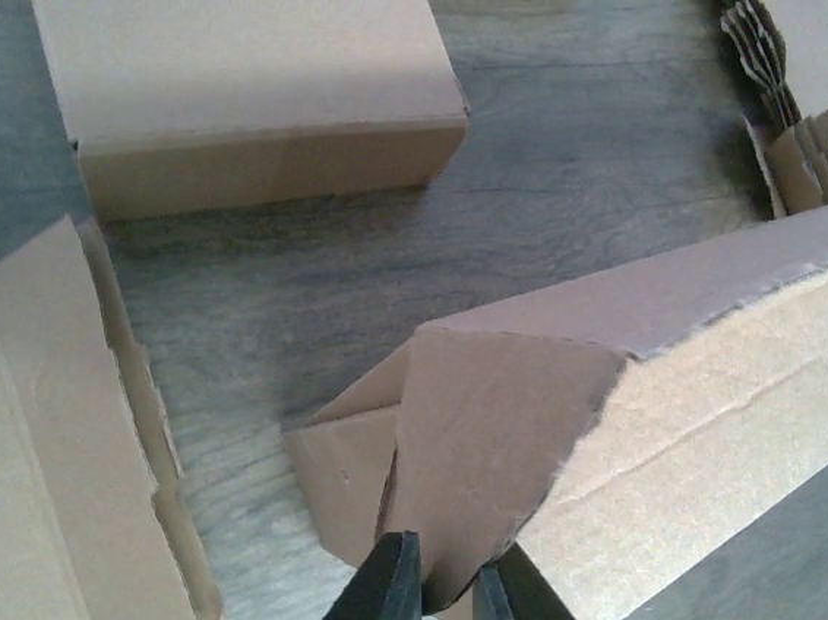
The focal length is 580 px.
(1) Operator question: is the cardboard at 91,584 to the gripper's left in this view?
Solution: Yes
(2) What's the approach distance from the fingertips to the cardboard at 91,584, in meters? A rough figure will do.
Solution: Still 0.10m.
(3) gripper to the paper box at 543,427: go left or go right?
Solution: From what I can see, right.
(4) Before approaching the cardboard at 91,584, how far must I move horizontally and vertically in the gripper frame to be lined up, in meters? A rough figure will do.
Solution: Move 0.14m to the left and 0.11m down.
